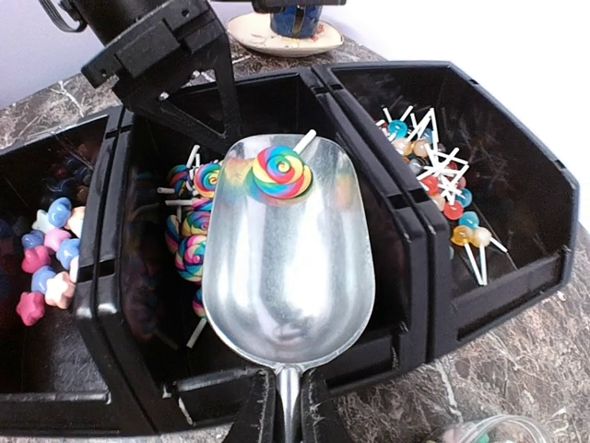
Question: The spot at pixel <521, 152> is how far from the camera, in mm?
Answer: 164

Question: The spot at pixel <451, 208> closer than the spot at pixel <436, 293>?
Answer: No.

Question: The spot at pixel <542, 125> further away than the spot at pixel <202, 59>?
Answer: Yes.

Question: Checking: how far is the spot at pixel <472, 189> from my camera right now, in mm?
Answer: 218

Question: The spot at pixel <183, 51> is how far from the camera, in mm?
Answer: 137

Question: How far apart are the spot at pixel <202, 59> and the spot at pixel <451, 208> in real space, point to point, in mm?
Answer: 184

